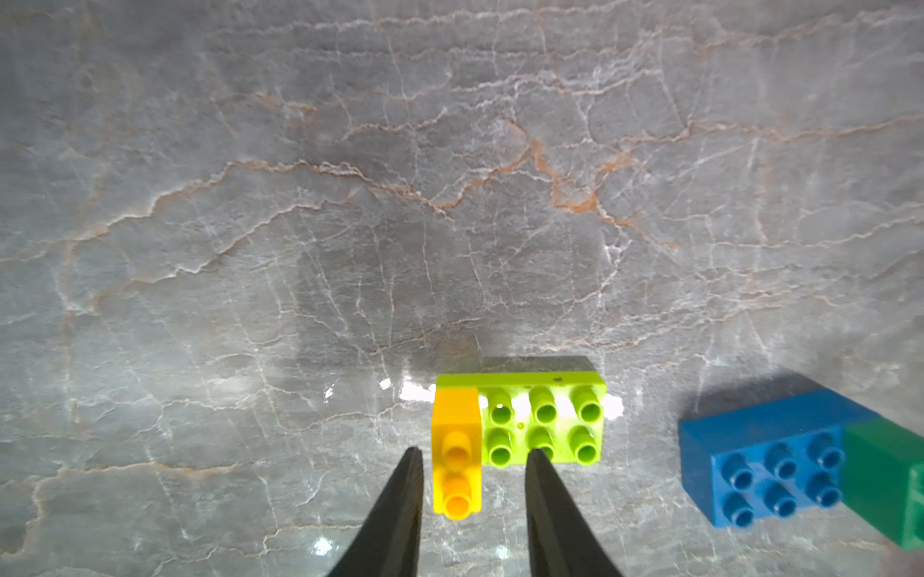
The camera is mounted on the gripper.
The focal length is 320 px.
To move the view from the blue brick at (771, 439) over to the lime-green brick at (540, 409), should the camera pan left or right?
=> Left
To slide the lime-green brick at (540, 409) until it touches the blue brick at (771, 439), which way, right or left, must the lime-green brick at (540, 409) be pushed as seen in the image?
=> Right
